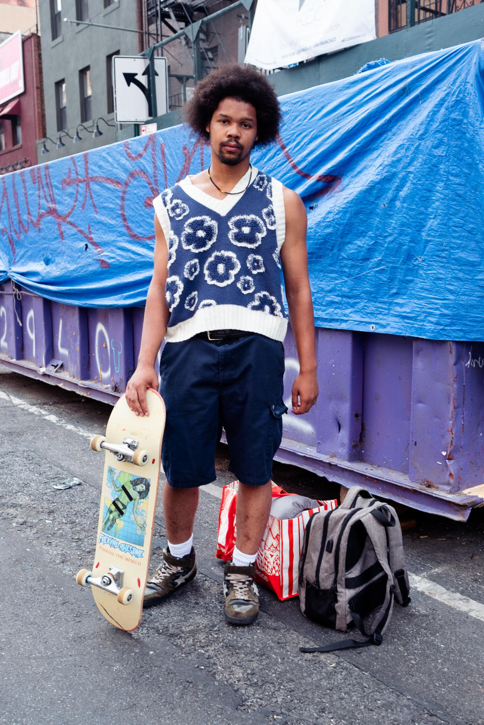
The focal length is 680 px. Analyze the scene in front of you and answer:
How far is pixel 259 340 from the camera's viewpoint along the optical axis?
2654 mm

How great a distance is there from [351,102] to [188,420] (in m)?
1.94

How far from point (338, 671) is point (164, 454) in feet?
3.41

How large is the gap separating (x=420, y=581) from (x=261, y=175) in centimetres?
193

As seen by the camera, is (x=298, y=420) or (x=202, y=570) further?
(x=298, y=420)

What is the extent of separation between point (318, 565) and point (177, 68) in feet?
57.8

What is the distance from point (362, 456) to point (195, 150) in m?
2.26

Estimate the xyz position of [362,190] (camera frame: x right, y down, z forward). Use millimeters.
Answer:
(610, -873, 3465)

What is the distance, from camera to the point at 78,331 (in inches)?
244

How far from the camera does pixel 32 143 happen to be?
2442 centimetres

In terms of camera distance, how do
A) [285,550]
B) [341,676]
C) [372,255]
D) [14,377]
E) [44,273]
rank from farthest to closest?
[14,377], [44,273], [372,255], [285,550], [341,676]

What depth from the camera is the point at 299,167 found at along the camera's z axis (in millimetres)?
3820

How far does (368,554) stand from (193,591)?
812 millimetres

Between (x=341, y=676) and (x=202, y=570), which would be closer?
(x=341, y=676)

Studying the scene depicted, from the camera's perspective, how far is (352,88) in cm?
352

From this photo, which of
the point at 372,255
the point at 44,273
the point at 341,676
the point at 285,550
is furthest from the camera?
the point at 44,273

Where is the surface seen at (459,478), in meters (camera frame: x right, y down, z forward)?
(1.02, 0.54, 3.20)

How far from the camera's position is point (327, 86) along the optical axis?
3.67 m

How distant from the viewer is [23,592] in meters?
3.00

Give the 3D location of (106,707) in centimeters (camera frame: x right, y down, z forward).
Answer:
(-44, 111, 220)

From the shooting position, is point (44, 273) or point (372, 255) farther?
point (44, 273)

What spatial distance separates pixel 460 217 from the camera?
122 inches

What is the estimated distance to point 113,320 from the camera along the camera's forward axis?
18.9 ft
